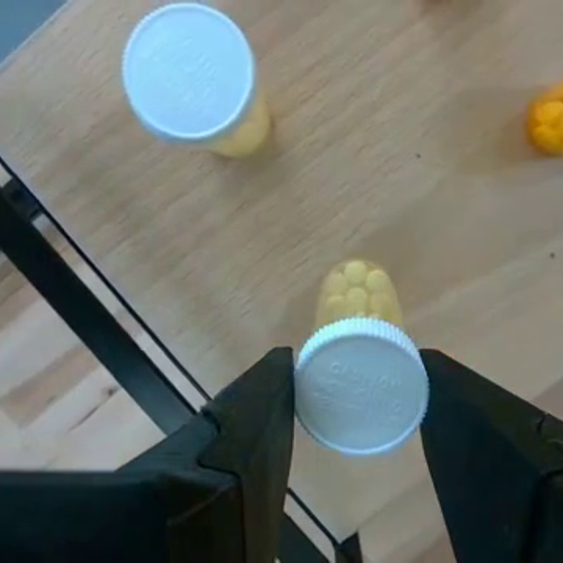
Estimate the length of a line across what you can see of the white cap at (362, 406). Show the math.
Actual size: about 2.6 cm
Edges: (362, 318), (362, 454)
Size in pixels = 454 - 318 = 136 px
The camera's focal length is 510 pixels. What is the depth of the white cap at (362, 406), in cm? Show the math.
Depth = focal length * actual size / size in pixels = 510 * 2.6 / 136 = 9.8 cm
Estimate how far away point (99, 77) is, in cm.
15.8
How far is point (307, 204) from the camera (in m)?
0.163
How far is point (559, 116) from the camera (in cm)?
14.7
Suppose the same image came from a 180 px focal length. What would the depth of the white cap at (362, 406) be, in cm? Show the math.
Depth = focal length * actual size / size in pixels = 180 * 2.6 / 136 = 3.4 cm
